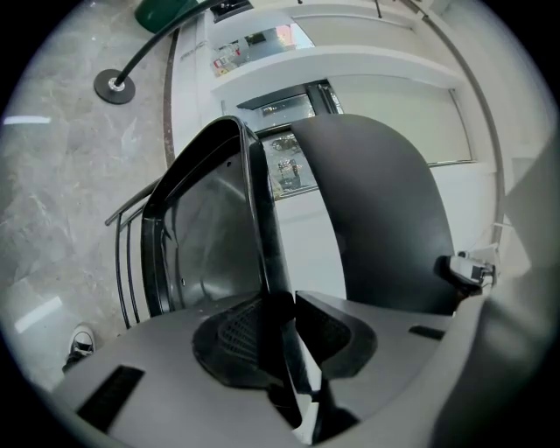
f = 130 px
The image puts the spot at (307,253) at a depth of sixty-nine centimetres.
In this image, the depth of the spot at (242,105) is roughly seventy-five centimetres.
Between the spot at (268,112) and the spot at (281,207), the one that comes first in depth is the spot at (281,207).
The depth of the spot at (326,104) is seventy-one centimetres.
